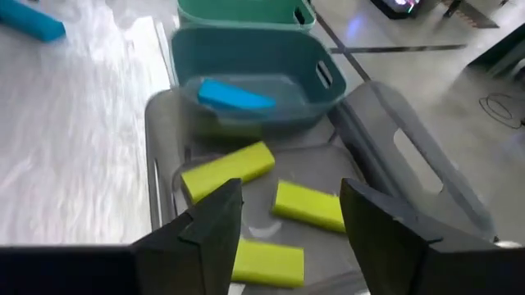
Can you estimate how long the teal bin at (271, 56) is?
171 mm

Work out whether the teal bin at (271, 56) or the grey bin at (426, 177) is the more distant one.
the teal bin

